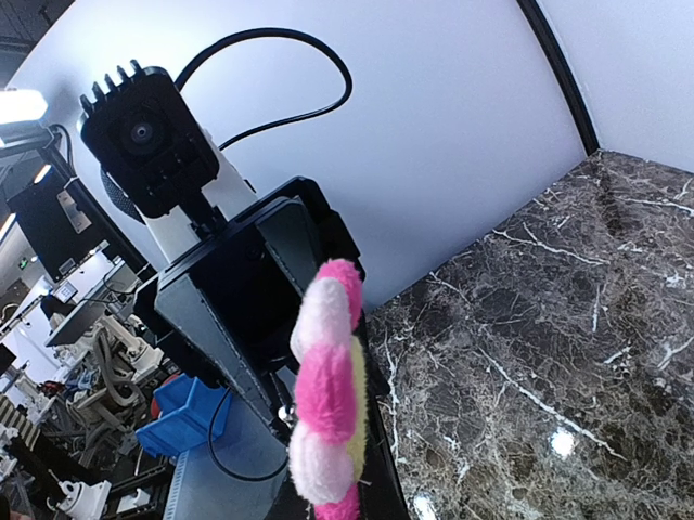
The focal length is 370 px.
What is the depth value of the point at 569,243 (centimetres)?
55.1 cm
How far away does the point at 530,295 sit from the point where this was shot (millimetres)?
529 mm
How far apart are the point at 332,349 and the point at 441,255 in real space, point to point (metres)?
0.769 m
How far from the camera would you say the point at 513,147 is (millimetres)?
721 mm
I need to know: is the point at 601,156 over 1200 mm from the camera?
no
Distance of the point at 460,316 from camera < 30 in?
yes
